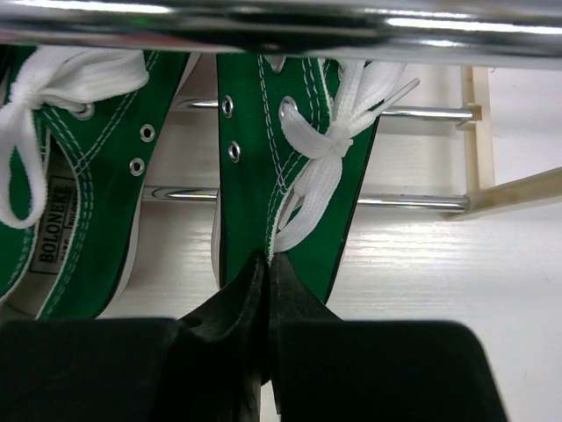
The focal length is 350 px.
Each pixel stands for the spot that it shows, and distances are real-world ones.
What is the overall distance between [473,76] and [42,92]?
23.3 cm

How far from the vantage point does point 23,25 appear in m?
0.062

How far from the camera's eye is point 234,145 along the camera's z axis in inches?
5.78

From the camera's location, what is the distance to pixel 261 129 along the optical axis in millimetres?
136

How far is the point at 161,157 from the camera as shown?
0.236 meters

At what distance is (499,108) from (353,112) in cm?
19.7

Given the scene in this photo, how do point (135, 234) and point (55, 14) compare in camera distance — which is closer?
point (55, 14)

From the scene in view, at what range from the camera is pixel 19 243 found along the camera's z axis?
0.464 ft

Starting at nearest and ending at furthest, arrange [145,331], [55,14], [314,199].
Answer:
[145,331]
[55,14]
[314,199]

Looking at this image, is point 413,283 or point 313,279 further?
point 413,283

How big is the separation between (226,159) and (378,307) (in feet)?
0.480

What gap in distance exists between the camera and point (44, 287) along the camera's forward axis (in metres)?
0.163

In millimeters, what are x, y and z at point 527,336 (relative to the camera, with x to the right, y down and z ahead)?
(166, 83, 232)

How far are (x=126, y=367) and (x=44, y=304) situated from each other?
0.400 ft

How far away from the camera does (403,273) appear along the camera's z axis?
0.768 ft

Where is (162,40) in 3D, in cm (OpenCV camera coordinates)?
(-2.2, -3.2, 6.3)

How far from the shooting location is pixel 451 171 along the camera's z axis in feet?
0.801

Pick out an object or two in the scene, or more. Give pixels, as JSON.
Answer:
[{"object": "laces", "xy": [300, 229]}]
